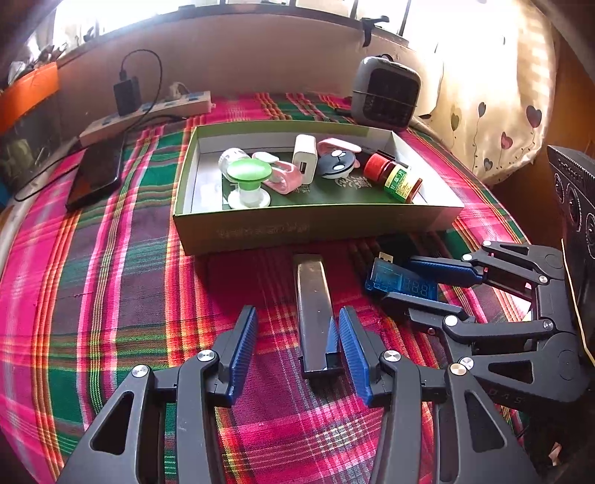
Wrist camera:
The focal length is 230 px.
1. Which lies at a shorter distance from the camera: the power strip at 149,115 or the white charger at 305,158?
The white charger.
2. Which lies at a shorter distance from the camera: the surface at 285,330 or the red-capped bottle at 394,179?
The surface at 285,330.
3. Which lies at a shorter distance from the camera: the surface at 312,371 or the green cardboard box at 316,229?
The surface at 312,371.
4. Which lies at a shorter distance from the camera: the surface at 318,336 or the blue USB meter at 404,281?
The surface at 318,336.
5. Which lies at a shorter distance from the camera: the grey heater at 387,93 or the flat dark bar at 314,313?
The flat dark bar.
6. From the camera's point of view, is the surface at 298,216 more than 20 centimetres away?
No.
